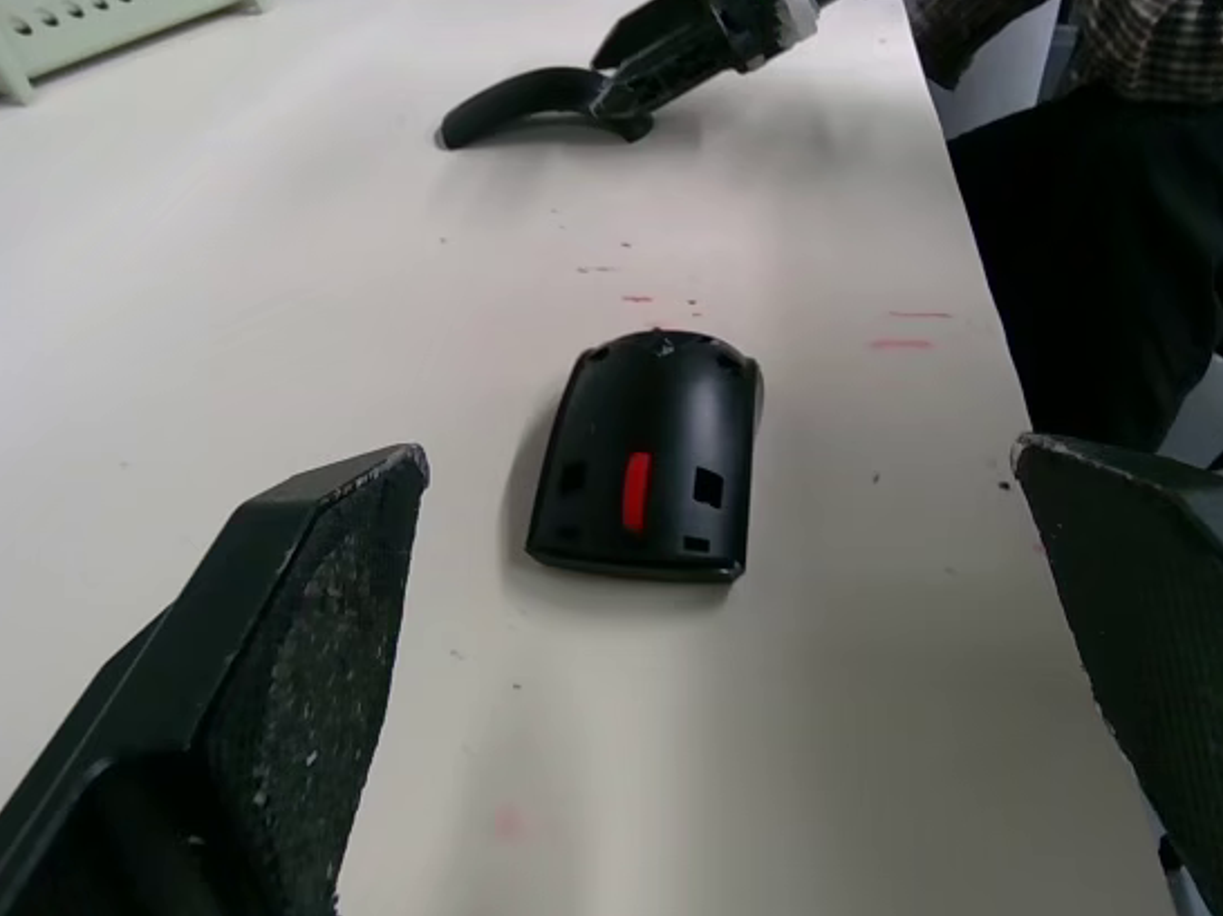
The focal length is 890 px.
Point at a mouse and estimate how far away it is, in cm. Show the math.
Location: (646, 480)
Edges: (548, 443), (751, 464)
Apparent size = √((751 - 548)² + (464 - 443)²) = 204 px
Actual size ≈ 5.6 cm
Depth = focal length · actual size / apparent size = 890 · 5.6 / 204 = 24.4 cm
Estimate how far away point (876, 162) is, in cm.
42.4
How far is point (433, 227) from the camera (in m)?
0.392
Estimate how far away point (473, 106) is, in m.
0.458
